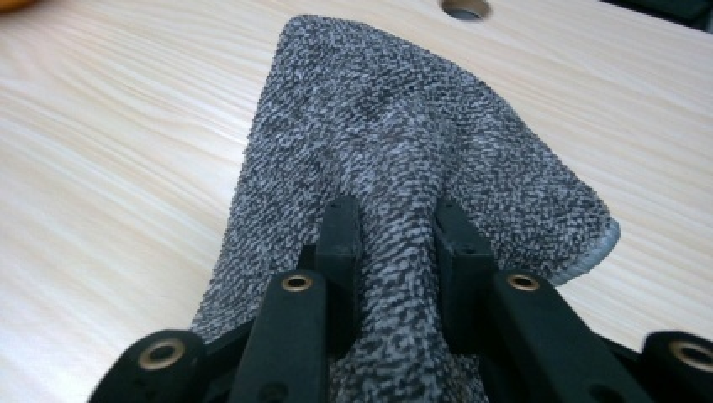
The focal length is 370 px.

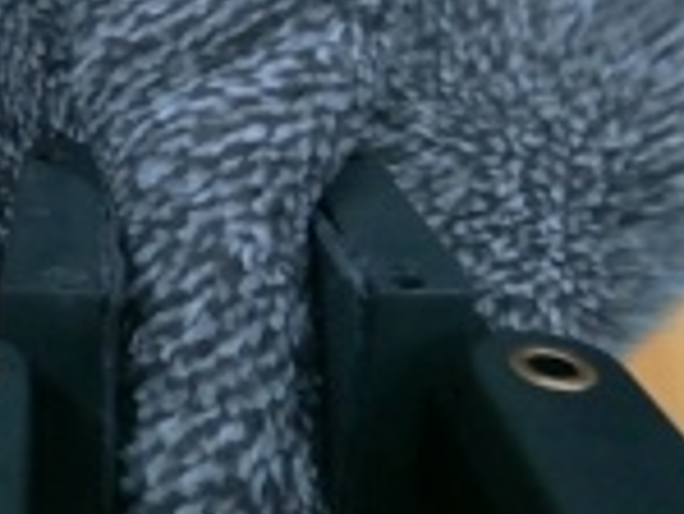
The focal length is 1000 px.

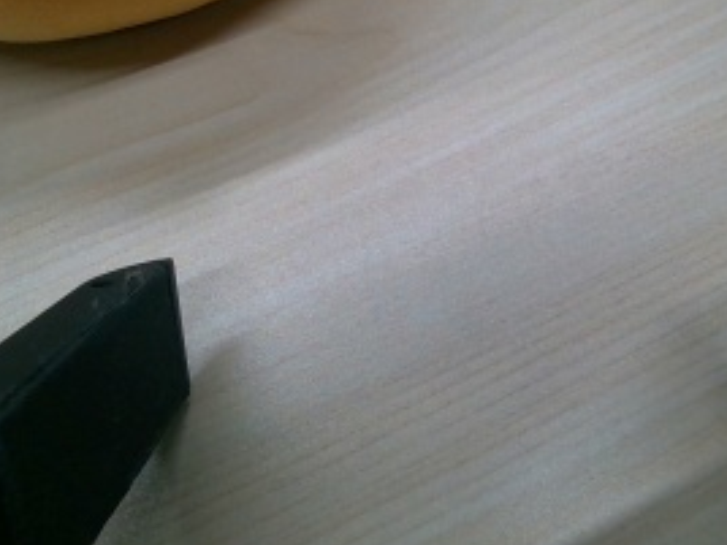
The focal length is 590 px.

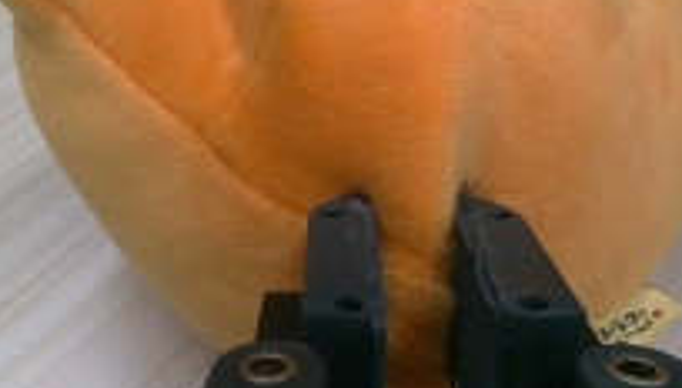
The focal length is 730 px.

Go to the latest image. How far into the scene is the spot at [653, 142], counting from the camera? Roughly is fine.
11 cm
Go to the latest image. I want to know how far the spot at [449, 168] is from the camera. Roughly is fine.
10 cm
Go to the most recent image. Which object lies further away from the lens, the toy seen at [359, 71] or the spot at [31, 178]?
The spot at [31, 178]
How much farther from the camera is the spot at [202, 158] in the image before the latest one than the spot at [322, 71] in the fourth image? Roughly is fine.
3 cm
